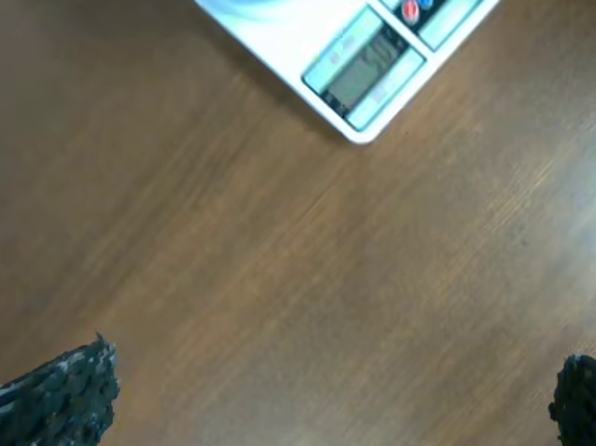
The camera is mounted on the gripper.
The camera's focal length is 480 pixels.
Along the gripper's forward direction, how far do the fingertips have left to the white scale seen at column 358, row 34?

0.262 m

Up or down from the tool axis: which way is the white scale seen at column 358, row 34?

up

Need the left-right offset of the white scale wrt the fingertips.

right: 0.009 m

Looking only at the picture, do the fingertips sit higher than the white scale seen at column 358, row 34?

no

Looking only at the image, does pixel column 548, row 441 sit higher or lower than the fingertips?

lower

